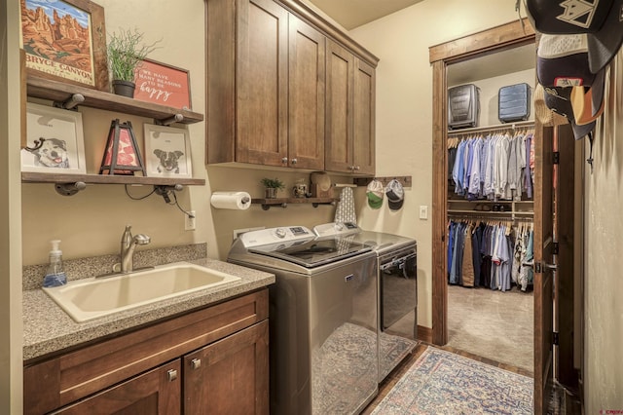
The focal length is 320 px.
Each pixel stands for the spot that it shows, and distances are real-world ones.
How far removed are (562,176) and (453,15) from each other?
156 cm

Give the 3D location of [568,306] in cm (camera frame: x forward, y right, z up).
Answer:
(208, 168, -65)

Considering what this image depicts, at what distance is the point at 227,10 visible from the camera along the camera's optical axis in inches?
70.8

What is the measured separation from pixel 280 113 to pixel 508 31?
5.86 ft

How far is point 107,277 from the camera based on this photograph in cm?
147

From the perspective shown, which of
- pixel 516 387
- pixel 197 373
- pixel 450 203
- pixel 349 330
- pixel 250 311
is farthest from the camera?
pixel 450 203

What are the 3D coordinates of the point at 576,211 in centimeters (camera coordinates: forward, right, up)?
(209, 175, -3)

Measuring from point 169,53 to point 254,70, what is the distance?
0.47 m

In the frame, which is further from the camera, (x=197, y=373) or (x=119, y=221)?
(x=119, y=221)

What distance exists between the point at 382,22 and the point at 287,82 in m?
1.50

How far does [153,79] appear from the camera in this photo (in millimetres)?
1691

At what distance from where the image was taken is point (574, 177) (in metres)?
2.07

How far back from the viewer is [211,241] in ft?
6.58

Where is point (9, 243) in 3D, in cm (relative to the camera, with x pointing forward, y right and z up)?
(60, -57, -7)

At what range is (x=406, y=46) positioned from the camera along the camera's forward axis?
9.25 ft

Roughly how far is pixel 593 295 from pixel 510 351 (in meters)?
1.91

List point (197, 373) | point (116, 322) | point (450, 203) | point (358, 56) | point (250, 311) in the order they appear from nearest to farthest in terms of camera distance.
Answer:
point (116, 322), point (197, 373), point (250, 311), point (358, 56), point (450, 203)

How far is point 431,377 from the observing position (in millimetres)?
2199

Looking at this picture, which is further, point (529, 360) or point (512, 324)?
point (512, 324)

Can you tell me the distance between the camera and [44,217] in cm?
138

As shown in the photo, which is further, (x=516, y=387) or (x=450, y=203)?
(x=450, y=203)

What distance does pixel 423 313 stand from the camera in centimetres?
276

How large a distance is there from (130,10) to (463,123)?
13.3ft
